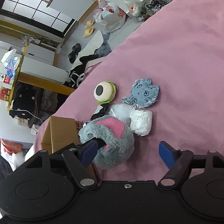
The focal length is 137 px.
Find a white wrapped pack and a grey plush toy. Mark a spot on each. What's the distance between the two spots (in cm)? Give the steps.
White wrapped pack: at (141, 124), depth ≈ 20.5 cm
Grey plush toy: at (113, 141), depth ≈ 17.9 cm
Gap across the image ≈ 4.5 cm
Depth gap = 20.5 - 17.9 = 2.6 cm
Distance = √(gap across the image² + depth gap²) = √(4.5² + 2.6²) = 5.2 cm
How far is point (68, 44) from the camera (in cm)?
207.9
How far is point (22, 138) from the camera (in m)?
1.310
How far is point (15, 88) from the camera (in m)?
1.008
